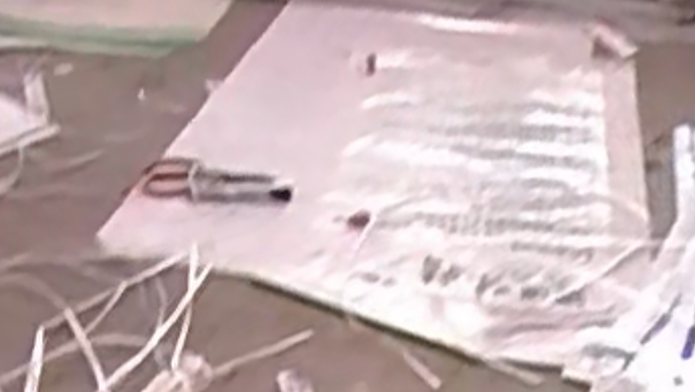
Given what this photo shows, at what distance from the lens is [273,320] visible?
4.734ft

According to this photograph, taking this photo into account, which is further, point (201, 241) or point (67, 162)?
point (67, 162)

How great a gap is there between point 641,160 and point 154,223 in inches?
27.74

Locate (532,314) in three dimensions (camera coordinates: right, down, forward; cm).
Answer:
(21.1, 13.6, 143.8)

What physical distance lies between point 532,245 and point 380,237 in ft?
0.621

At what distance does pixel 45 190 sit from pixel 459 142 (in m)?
0.615

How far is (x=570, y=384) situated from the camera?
1.322m

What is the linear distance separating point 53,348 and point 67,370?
0.170 ft

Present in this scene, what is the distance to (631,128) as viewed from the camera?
1873 millimetres

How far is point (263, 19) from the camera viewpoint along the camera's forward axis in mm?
2258

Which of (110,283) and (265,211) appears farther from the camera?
(265,211)

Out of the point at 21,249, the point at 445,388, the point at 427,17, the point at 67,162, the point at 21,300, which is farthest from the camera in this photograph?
the point at 427,17

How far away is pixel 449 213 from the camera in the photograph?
5.331 ft

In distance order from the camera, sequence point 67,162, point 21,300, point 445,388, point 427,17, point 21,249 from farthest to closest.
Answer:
point 427,17 → point 67,162 → point 21,249 → point 21,300 → point 445,388

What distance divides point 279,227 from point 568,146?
477 millimetres

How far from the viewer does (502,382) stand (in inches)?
52.21

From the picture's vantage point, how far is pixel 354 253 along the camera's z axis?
1.548m

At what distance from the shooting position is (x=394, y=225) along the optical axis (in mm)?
1613

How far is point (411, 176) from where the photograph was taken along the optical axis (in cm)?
175.2

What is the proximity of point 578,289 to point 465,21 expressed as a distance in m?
0.872

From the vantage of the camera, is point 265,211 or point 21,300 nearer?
point 21,300

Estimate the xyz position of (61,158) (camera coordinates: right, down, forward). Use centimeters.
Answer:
(-44.5, -5.8, 187.0)

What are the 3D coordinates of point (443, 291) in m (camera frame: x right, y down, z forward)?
(0.114, 0.115, 1.489)
